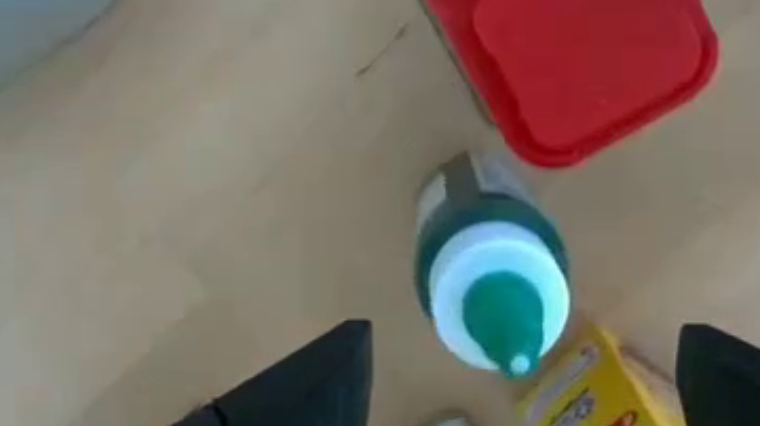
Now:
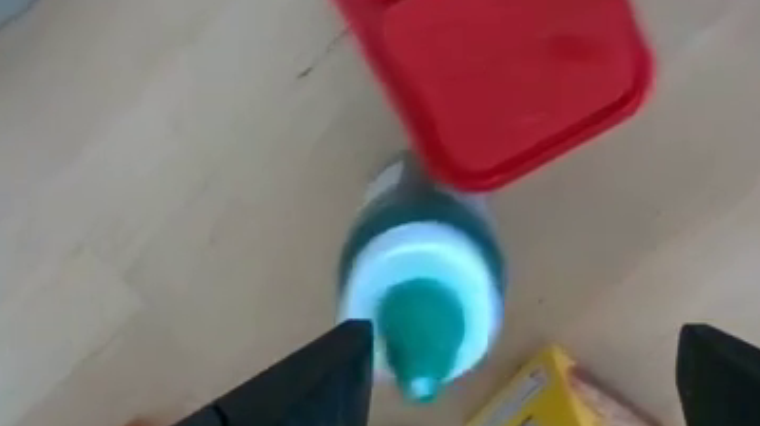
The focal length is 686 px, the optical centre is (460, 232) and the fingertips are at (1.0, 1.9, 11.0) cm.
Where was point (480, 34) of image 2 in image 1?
[561, 23]
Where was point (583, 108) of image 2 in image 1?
[653, 89]
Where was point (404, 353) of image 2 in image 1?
[499, 335]
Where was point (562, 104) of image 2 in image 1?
[636, 86]
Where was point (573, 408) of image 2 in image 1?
[629, 378]
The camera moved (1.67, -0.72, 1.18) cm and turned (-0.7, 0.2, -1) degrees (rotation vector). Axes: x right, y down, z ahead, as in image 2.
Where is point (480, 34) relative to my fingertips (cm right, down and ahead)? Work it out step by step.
Same point in image 1: (561, 23)
Lens distortion: small
With the camera's turn undone = (561, 23) rotated by (0.7, -0.2, 1) degrees = (563, 16)
Parallax in x = 563 - 480 = 83 px
Pixels from centre = 563 - 460 = 103 px
Depth = (focal length * move right - pixels from centre * move ahead) / parallax = (686 * 1.67 - 103 * 1.18) / 83 = (1145.62 - 121.54) / 83 = 1024.08 / 83 = 12.3 cm
Right of the camera = (x - centre x) * depth / focal length = (480 - 460) * 12.3 / 686 = 0.4 cm
Down from the camera = (y - centre y) * depth / focal length = (34 - 232) * 12.3 / 686 = -3.6 cm
Offset = (right, down, depth) - fingertips = (0.4, -3.6, 12.3) - (1.0, 1.9, 11.0) = (-0.6, -5.5, 1.3) cm
Is that point where the fingertips would close? no
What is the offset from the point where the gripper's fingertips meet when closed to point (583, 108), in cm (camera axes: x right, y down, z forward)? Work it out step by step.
Same point in image 1: (653, 89)
Lens distortion: small
With the camera's turn undone = (653, 89) rotated by (0.7, -0.2, 1) degrees = (653, 84)
Parallax in x = 653 - 583 = 70 px
Pixels from centre = 653 - 460 = 193 px
Depth = (focal length * move right - pixels from centre * move ahead) / parallax = (686 * 1.67 - 193 * 1.18) / 70 = (1145.62 - 227.74) / 70 = 917.88 / 70 = 13.1 cm
Right of the camera = (x - centre x) * depth / focal length = (583 - 460) * 13.1 / 686 = 2.3 cm
Down from the camera = (y - centre y) * depth / focal length = (108 - 232) * 13.1 / 686 = -2.4 cm
Offset = (right, down, depth) - fingertips = (2.3, -2.4, 13.1) - (1.0, 1.9, 11.0) = (1.3, -4.3, 2.1) cm
Is that point where the fingertips would close? no
